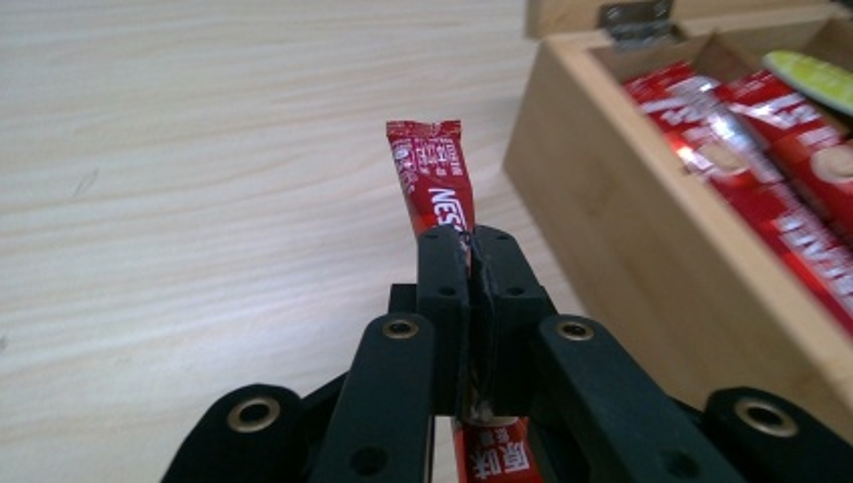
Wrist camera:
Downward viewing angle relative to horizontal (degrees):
54
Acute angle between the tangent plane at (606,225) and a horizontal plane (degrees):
89
